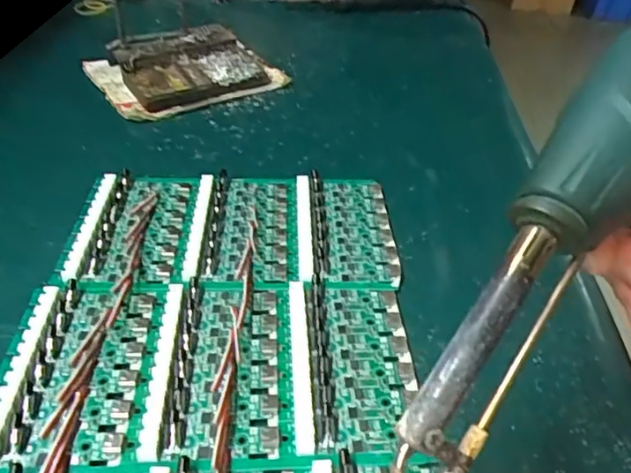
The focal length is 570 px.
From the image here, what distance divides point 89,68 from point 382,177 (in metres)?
0.293

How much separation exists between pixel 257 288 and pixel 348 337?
2.27 inches

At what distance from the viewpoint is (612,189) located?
7.27 inches

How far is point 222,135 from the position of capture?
436 mm

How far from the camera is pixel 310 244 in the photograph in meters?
0.331

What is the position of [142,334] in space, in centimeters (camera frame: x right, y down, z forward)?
(-8.5, 4.8, 27.9)

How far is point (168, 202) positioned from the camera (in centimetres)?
36.1

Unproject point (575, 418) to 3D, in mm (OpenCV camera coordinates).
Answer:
(116, 81, 252)

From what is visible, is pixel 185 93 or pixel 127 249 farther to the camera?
pixel 185 93

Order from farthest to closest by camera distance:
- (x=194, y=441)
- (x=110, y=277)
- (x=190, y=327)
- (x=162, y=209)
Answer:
(x=162, y=209) > (x=110, y=277) > (x=190, y=327) > (x=194, y=441)

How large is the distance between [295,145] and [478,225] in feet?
0.490

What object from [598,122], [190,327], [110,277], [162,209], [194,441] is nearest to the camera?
[598,122]

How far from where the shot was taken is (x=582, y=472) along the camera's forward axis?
23.3cm

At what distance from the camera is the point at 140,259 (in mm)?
317

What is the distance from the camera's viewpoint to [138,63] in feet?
1.597

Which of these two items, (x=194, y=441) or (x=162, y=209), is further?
(x=162, y=209)

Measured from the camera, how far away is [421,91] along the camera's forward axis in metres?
0.516

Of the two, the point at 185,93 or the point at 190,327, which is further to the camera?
the point at 185,93

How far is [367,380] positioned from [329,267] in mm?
78

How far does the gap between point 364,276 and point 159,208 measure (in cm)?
13.8

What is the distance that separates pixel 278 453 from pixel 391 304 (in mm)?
103

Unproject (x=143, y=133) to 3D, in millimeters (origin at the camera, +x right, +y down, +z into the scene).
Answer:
(-133, -80, 439)

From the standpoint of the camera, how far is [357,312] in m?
0.296
